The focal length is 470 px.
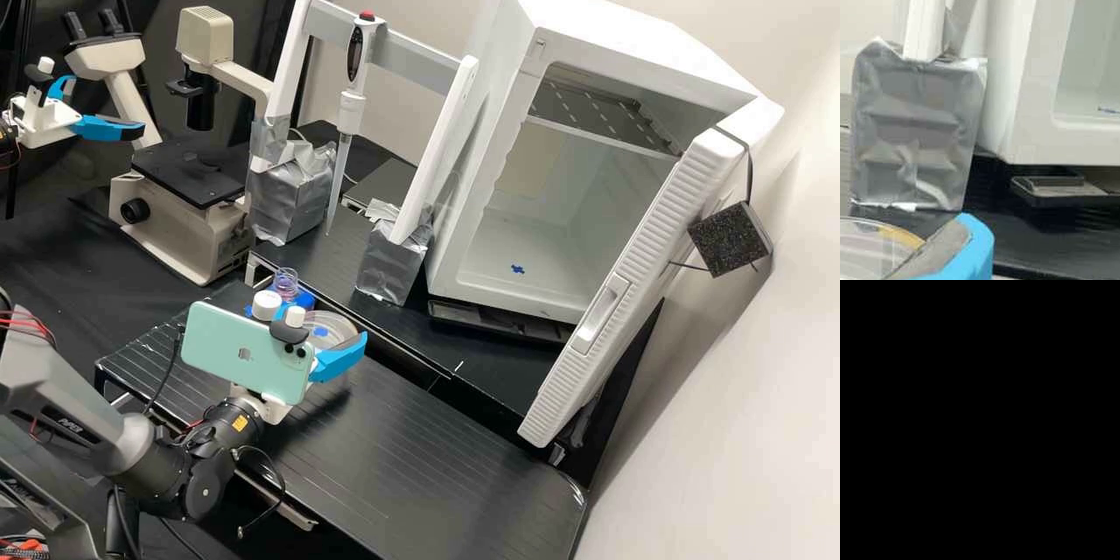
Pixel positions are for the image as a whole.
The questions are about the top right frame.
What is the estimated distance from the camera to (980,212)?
379 millimetres

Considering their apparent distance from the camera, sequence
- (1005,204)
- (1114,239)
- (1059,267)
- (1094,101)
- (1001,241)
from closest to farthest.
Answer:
(1059,267) → (1001,241) → (1114,239) → (1005,204) → (1094,101)

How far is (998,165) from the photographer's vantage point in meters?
0.443

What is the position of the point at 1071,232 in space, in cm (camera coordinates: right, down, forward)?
(7.0, 7.1, 36.3)

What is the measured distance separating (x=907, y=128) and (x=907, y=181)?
43 millimetres

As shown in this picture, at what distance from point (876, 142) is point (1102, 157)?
19.3cm

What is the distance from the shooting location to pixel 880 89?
34.6cm

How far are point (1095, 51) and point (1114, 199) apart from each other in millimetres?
376

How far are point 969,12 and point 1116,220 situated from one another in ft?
0.731

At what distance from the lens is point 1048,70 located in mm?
367

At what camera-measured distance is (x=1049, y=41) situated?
36.1 cm

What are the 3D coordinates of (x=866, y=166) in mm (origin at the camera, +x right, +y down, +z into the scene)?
(-86, 20, 359)

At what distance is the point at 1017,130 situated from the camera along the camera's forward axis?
0.371 metres

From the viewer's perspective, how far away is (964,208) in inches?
15.06

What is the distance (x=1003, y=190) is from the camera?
1.424 ft

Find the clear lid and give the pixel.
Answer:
[847, 247]

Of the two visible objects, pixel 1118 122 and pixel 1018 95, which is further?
pixel 1118 122

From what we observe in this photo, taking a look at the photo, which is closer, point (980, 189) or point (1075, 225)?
point (1075, 225)
